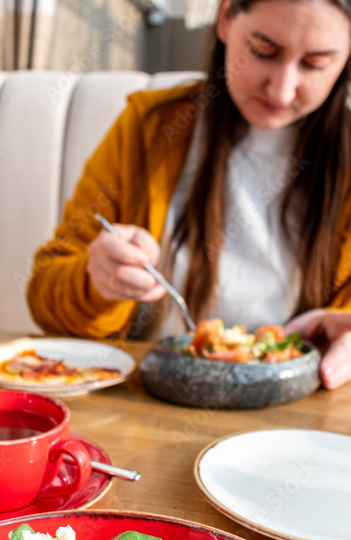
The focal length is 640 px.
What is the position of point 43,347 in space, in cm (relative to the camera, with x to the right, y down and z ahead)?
(-20, 12, 96)

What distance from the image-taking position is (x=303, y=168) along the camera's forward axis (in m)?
1.41

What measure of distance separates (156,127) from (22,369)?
0.75m

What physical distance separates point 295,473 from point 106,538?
254mm

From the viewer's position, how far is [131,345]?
1.06m

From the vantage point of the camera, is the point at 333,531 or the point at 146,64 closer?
the point at 333,531

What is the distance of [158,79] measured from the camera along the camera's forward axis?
5.96 ft

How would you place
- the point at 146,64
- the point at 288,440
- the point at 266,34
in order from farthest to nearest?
the point at 146,64 → the point at 266,34 → the point at 288,440

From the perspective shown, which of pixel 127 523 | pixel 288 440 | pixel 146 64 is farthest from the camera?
pixel 146 64

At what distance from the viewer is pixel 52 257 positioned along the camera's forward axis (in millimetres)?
1369

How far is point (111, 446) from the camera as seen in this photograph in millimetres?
658

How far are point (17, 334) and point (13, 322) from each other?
0.74 metres

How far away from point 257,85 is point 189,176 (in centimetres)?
32

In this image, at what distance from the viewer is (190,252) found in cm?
137

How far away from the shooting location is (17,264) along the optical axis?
177 centimetres

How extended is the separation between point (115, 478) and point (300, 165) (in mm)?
998

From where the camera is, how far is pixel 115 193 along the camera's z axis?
144 cm

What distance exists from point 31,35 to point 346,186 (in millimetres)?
2381

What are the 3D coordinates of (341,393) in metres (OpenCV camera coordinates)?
(0.22, 0.16, 0.87)

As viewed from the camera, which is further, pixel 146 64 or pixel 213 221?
pixel 146 64

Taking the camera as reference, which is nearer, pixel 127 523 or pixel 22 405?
pixel 127 523

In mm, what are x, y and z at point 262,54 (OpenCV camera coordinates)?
(155, -387, 1145)

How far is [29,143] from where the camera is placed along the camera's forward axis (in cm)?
178
